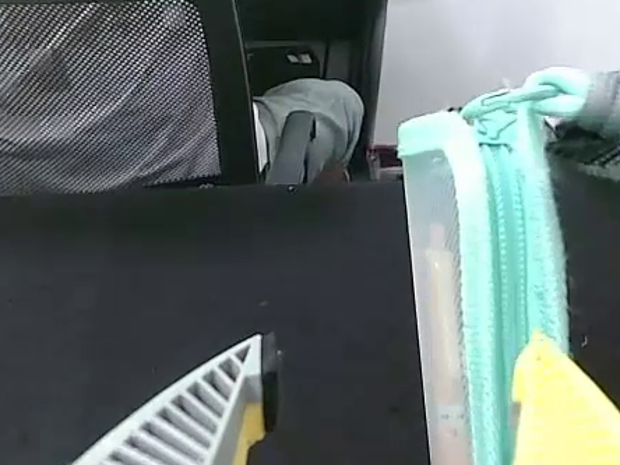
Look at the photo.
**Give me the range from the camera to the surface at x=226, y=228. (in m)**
Approximately 0.471 m.

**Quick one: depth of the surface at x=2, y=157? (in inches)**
Approximately 26.2 in.

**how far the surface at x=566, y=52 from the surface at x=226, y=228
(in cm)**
Approximately 113.4 cm.

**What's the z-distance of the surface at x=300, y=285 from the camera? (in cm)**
Approximately 42.6 cm.

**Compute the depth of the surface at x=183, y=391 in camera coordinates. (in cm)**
Approximately 10.8 cm.

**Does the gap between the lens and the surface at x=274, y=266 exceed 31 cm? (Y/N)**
Y.

